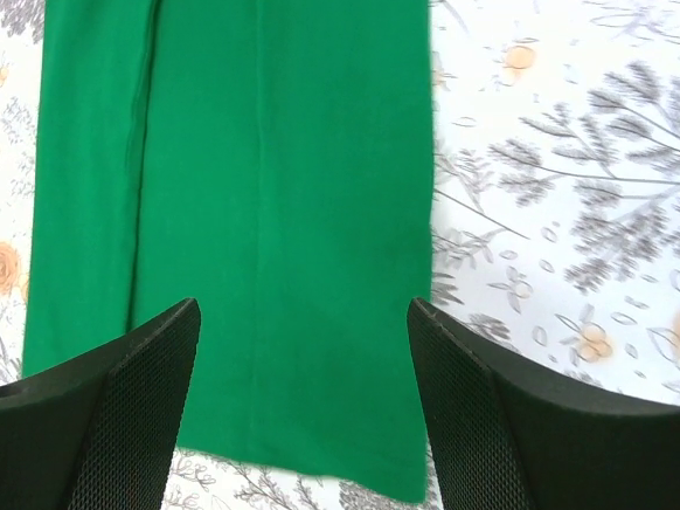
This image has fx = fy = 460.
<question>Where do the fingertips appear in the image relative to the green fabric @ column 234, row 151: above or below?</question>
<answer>below</answer>
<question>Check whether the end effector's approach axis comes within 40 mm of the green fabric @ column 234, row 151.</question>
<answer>no</answer>
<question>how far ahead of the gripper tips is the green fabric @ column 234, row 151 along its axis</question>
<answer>140 mm</answer>
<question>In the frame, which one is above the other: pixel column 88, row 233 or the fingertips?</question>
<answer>pixel column 88, row 233</answer>
